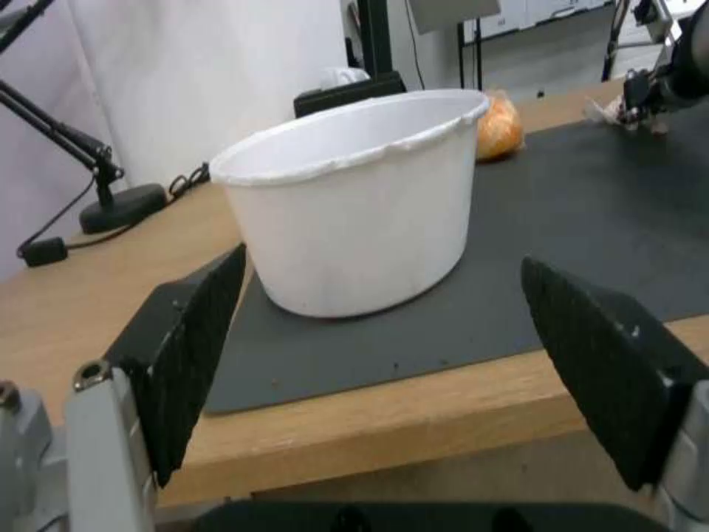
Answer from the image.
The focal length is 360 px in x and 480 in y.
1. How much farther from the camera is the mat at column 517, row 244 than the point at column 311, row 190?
about 3.3 in
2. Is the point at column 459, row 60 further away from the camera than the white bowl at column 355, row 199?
yep
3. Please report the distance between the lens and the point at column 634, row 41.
about 83.3 in
